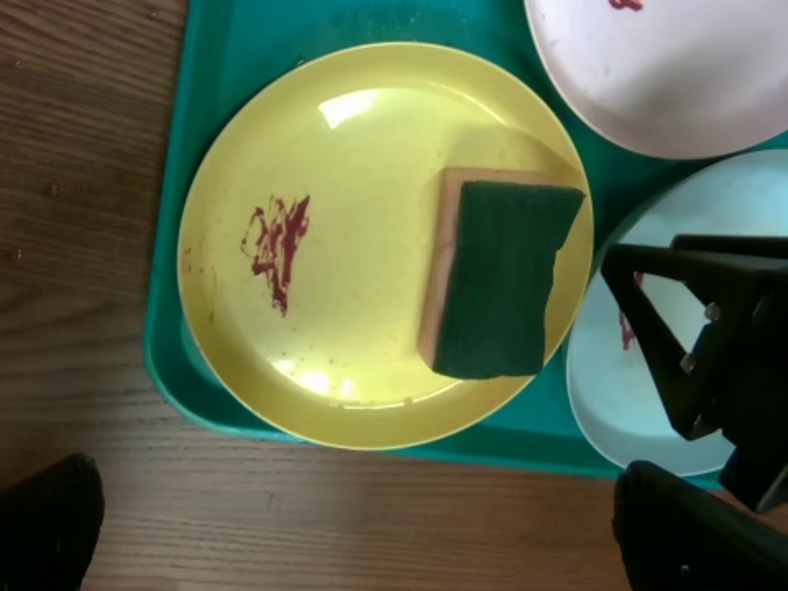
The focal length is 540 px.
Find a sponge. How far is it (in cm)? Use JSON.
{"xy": [509, 210], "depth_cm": 22.1}
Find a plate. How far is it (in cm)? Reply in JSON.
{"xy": [330, 155], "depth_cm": 23.3}
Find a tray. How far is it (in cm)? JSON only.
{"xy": [253, 38], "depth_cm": 21.4}
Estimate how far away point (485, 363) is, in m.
0.248
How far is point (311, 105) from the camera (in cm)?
22.3
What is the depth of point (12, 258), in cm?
22.8
